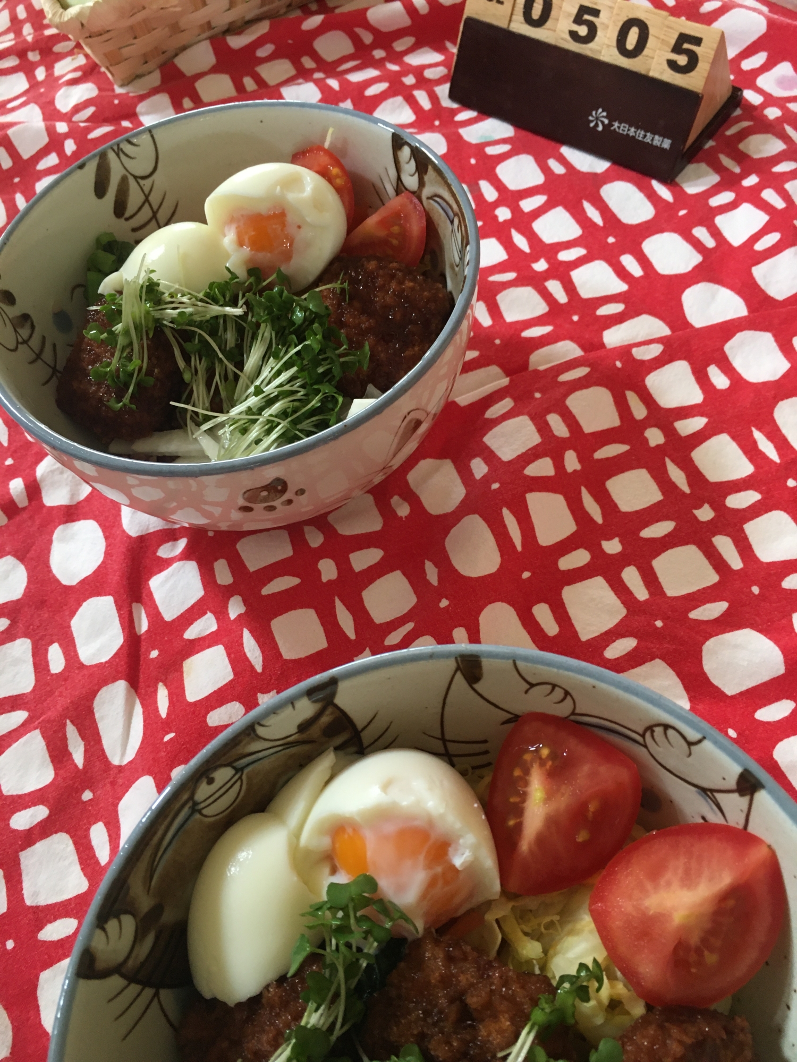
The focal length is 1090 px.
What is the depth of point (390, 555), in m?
0.342
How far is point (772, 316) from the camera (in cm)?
37.1
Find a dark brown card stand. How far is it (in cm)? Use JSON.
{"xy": [580, 100], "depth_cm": 41.9}
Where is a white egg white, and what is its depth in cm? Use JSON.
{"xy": [403, 804], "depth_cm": 25.4}
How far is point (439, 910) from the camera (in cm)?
25.6
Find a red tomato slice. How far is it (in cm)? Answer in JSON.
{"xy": [689, 911], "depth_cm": 24.2}
